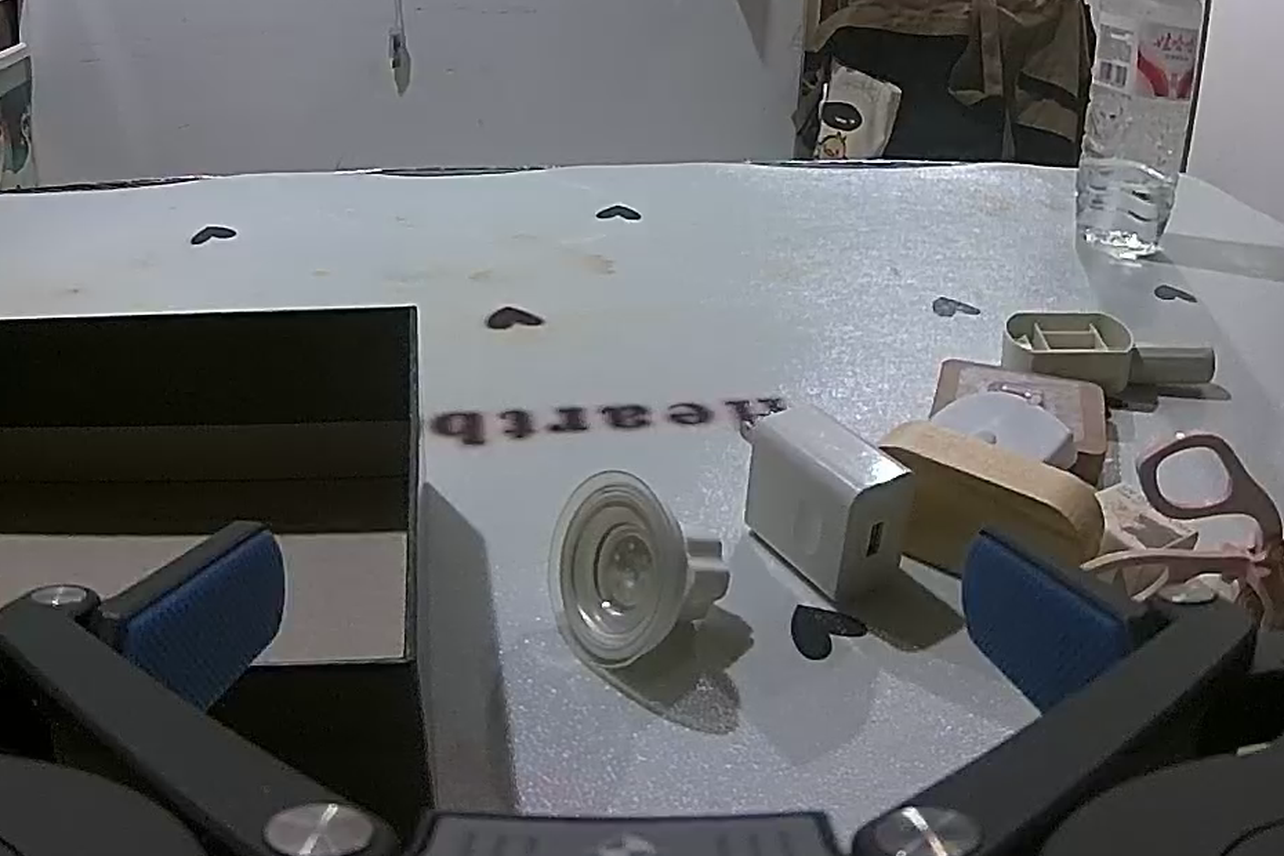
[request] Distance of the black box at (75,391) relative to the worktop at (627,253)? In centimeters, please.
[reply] 34.0
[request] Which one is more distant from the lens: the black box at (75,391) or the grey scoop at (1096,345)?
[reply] grey scoop
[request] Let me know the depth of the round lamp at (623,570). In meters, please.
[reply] 0.293
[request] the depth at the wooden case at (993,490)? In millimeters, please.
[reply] 315
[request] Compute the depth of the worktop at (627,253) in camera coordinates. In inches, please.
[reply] 23.6
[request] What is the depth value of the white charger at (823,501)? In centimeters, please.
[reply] 31.3
